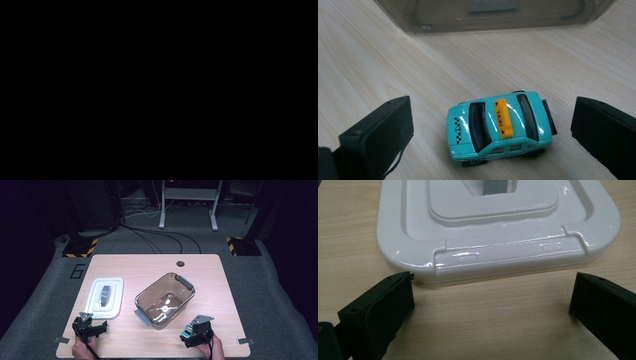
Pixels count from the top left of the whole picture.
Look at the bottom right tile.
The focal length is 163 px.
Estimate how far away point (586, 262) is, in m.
0.112
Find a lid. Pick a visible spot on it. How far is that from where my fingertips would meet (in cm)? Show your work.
Where the fingertips would meet: at (491, 280), depth ≈ 11.4 cm
Lid: at (497, 228), depth ≈ 11.7 cm
Ahead = object depth - fingertip depth = 11.7 - 11.4 = 0.3 cm
Right of the fingertips ≈ 0.5 cm
Down from the fingertips ≈ -3.7 cm
Distance = √(ahead² + right² + down²) = √(0.3² + 0.5² + (-3.7)²) = 3.7 cm
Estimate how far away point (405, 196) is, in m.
0.128
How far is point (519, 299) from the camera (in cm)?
10.2
